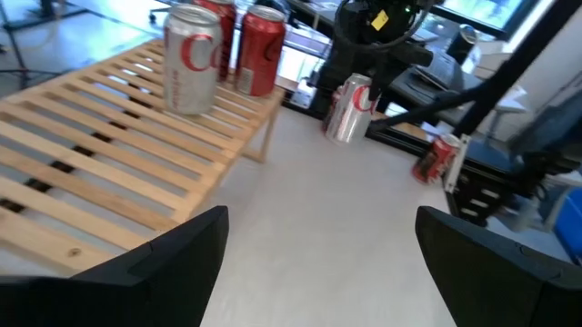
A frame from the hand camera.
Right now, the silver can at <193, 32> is 0.29 meters from the gripper tips.
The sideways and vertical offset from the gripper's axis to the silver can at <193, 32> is 0.12 meters to the left and 0.08 meters up.
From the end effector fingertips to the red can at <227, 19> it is 0.37 meters.
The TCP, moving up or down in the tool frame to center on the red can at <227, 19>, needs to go 0.11 meters up.
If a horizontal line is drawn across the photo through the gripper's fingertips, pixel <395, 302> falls below it.
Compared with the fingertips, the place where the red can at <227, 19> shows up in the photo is higher.
